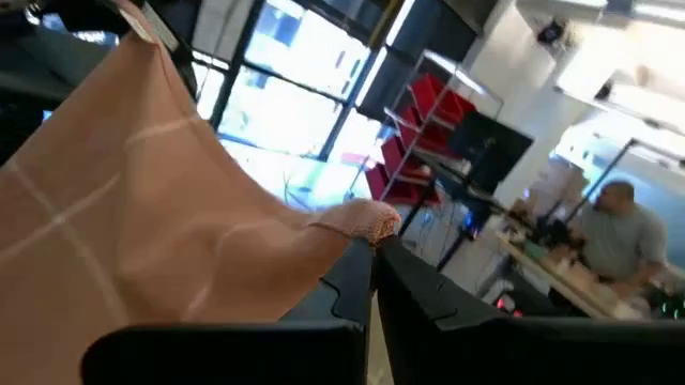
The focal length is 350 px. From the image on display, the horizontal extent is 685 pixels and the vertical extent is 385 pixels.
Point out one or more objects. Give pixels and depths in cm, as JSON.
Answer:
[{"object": "person", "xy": [620, 235], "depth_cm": 241.9}]

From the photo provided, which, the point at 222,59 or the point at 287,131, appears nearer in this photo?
the point at 222,59

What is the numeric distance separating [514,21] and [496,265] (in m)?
3.366

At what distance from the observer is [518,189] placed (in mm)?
4813

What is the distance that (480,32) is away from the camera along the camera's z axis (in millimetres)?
4662

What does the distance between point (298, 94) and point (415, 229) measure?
6.610 ft

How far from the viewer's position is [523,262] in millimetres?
2160

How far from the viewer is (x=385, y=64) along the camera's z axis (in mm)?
4281

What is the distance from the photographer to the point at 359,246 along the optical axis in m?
0.094

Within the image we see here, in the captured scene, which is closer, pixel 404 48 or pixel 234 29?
pixel 234 29

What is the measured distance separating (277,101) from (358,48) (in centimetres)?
111.9

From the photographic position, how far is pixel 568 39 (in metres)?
4.390

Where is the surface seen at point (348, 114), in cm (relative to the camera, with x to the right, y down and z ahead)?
(7.8, -101.0, 441.4)

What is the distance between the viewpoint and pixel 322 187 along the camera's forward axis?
12.867 ft

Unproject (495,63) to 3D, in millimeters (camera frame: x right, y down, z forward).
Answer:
(2037, -1740, 4575)

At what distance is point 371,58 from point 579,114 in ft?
9.002

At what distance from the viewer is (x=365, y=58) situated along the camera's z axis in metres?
4.112

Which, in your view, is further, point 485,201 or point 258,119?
point 258,119
